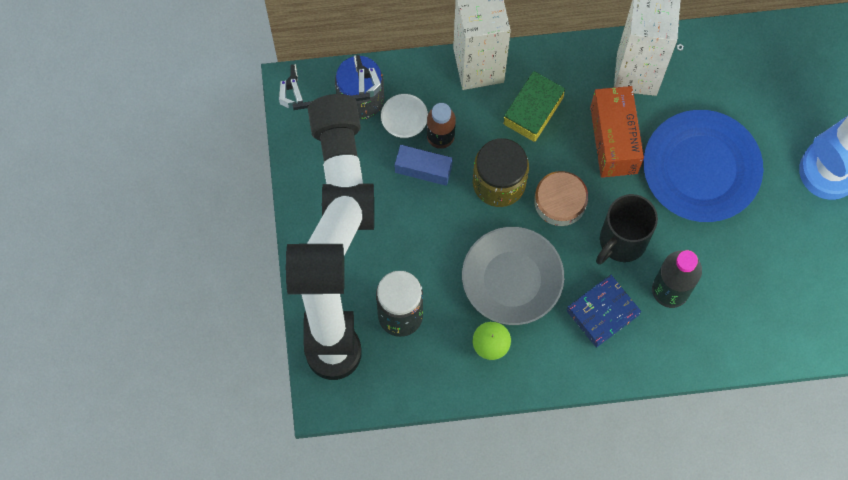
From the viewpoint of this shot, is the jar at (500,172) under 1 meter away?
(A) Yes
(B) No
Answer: B
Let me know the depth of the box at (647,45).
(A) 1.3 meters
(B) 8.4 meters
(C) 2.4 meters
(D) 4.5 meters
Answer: C
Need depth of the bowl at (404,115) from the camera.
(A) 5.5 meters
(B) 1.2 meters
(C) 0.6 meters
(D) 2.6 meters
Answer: D
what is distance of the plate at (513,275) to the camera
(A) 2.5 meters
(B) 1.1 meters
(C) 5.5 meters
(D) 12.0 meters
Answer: A
